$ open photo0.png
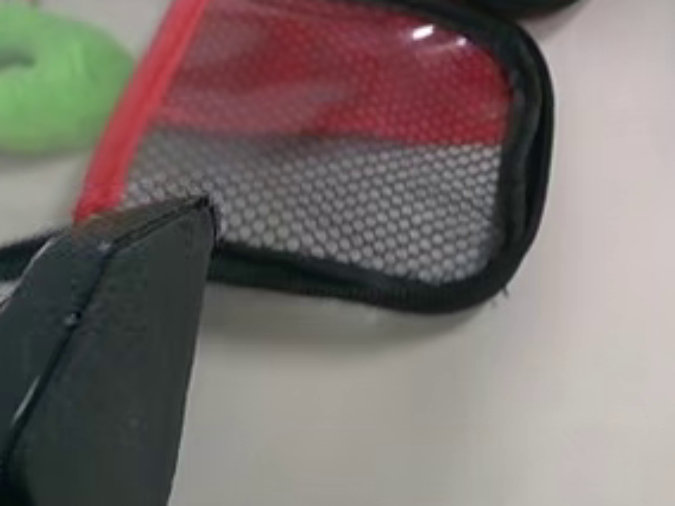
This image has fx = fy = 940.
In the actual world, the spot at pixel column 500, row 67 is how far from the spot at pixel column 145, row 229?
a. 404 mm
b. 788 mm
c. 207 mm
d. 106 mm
c.
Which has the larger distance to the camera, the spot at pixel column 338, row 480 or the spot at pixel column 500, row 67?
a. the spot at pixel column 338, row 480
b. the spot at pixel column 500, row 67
b.
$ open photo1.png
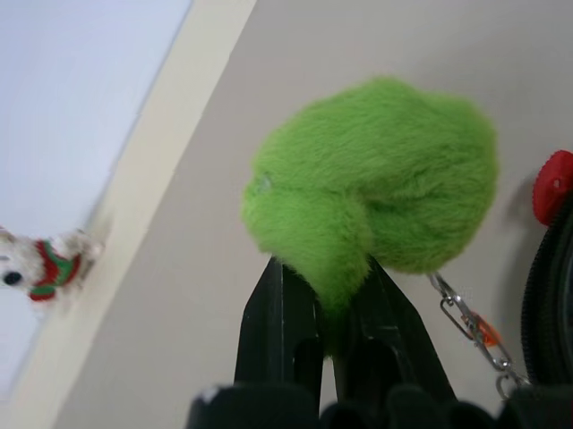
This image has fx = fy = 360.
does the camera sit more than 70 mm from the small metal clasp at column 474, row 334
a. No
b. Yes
b.
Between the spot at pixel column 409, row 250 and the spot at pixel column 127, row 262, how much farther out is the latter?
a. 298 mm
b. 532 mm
a.
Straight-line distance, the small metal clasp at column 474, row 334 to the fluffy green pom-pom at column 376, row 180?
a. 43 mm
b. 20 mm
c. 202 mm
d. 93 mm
d.
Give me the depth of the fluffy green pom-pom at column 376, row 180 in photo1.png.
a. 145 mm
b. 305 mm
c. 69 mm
c.
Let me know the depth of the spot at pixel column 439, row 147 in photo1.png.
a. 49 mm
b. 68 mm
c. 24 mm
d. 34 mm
b.
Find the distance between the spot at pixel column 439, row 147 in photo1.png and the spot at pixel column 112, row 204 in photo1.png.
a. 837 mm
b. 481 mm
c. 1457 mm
b.
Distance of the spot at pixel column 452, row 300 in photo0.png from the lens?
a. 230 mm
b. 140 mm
a.
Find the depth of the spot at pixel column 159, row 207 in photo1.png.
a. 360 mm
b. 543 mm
a.
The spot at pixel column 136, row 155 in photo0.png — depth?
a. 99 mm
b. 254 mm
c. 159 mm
b.
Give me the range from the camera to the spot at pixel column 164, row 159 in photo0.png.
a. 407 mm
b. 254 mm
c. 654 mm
b.
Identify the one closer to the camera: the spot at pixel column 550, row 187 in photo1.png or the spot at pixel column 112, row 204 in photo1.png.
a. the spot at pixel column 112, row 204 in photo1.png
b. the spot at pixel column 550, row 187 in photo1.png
b.
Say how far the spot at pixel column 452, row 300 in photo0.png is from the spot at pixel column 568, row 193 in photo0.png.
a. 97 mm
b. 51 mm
b.
